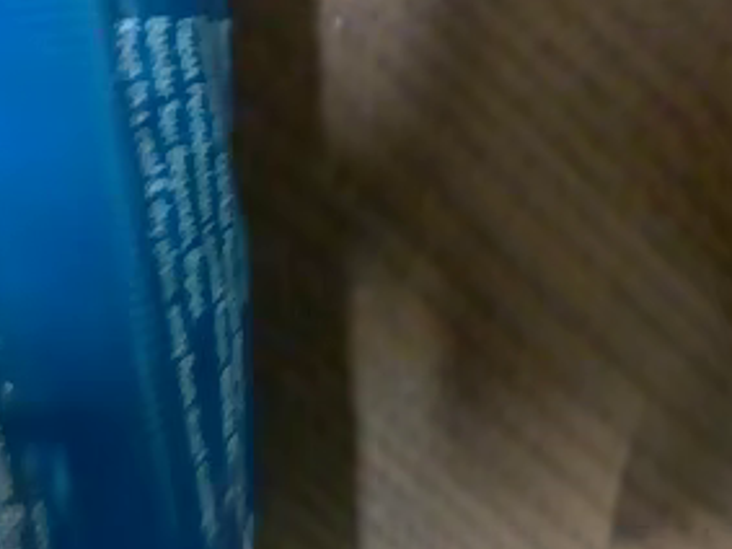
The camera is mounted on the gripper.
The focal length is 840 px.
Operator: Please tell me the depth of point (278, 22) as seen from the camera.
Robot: 8.8 centimeters
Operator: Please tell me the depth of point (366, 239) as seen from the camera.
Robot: 9.6 centimeters
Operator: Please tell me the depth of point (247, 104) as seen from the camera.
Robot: 9.0 centimeters
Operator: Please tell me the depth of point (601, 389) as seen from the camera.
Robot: 10.6 centimeters
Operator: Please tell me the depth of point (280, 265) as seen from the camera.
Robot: 9.5 centimeters
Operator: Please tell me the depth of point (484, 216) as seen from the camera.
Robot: 9.7 centimeters
